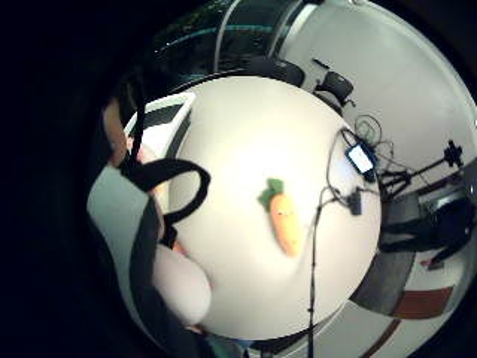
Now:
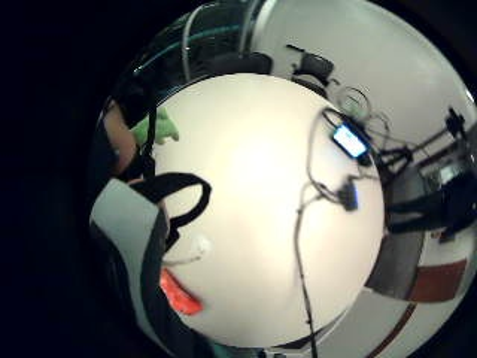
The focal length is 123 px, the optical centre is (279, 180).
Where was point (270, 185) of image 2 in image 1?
[299, 183]
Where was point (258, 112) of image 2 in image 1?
[291, 120]
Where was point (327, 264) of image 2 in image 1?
[334, 259]
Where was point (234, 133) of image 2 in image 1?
[271, 133]
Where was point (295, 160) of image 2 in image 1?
[319, 166]
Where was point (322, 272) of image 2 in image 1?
[329, 266]
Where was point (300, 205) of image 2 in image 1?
[319, 203]
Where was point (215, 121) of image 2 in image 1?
[252, 118]
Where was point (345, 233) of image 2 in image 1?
[349, 234]
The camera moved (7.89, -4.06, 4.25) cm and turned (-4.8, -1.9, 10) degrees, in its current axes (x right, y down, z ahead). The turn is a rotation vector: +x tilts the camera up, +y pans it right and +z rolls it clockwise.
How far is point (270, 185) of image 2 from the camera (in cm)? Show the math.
Same point in image 1: (299, 183)
Lens distortion: small
Corrected for the turn = (299, 183) rotated by (4.8, 1.9, -10) degrees = (303, 169)
Parallax in x = 303 - 270 = 33 px
Pixels from centre = 303 - 279 = 24 px
Depth = (focal length * move right - pixels from centre * move ahead) / parallax = (123 * 7.89 - 24 * 4.25) / 33 = (970.47 - 102) / 33 = 868.47 / 33 = 26.3 cm
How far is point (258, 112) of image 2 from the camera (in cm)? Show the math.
Same point in image 1: (291, 120)
Lens distortion: too large to triangulate
Depth: about 32.9 cm
